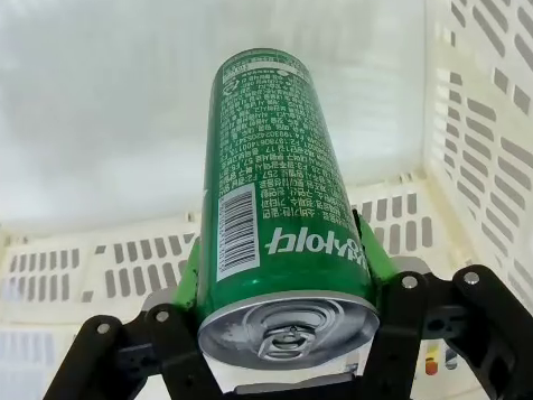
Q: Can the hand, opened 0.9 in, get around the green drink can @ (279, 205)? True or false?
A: False
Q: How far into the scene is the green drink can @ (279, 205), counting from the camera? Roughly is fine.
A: 12 cm
